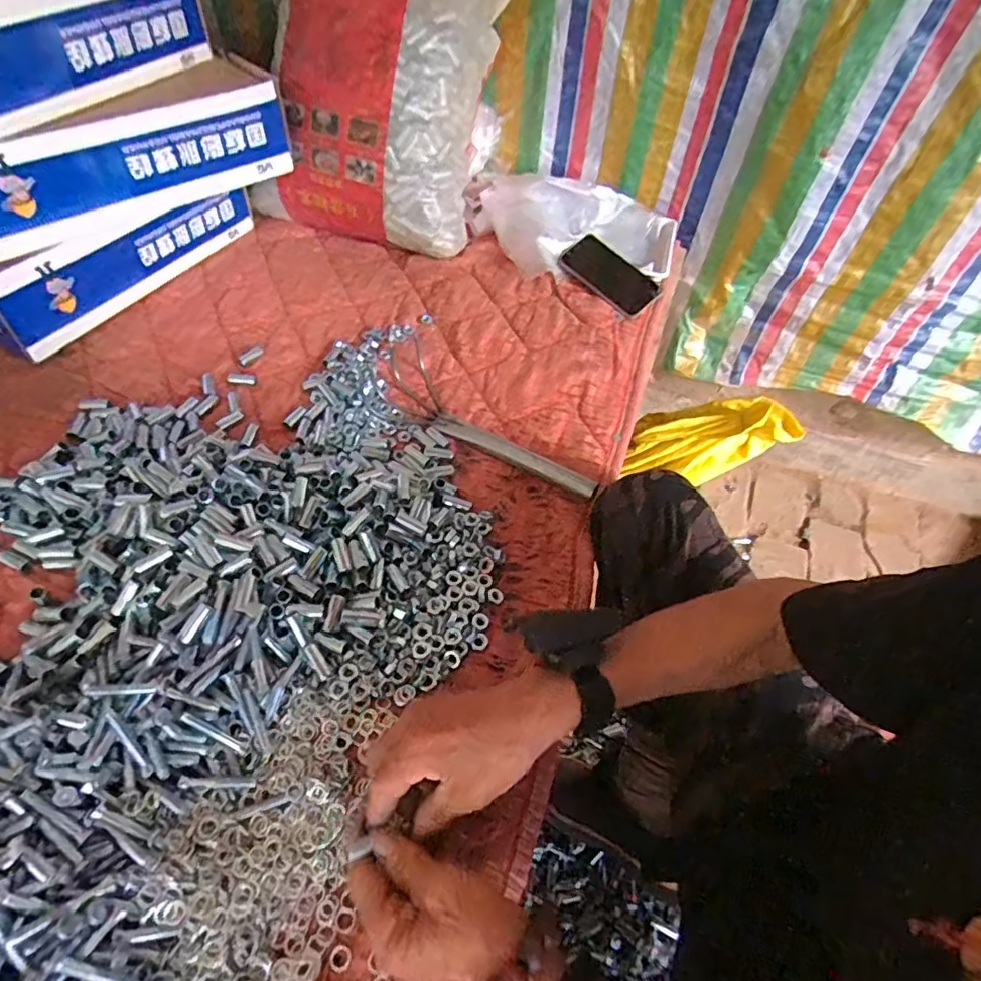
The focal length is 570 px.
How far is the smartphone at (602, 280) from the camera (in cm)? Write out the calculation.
Opposite edges: (569, 246), (649, 305)
Real span across the line of sight ≈ 15.2 cm
Span in the image = sqrt((649 - 569)^2 + (305 - 246)^2) = 99 px
Distance from the camera = focal length * real span / span in the image = 570 * 15.2 / 99 = 87.5 cm
